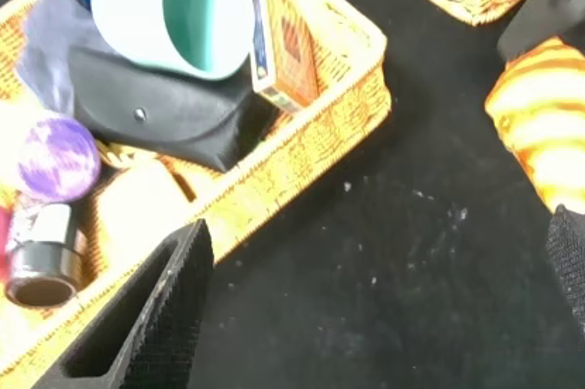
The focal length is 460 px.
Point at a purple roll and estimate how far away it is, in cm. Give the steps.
Position in the image: (59, 154)
Edge pixels: (58, 116), (58, 200)
Size in the image = 200 - 116 = 84 px
Real size ≈ 6.2 cm
Distance from the camera = focal length × real size / size in the image = 460 × 6.2 / 84 = 34.0 cm
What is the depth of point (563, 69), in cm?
30.3
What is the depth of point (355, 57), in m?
0.366
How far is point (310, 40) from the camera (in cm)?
39.5
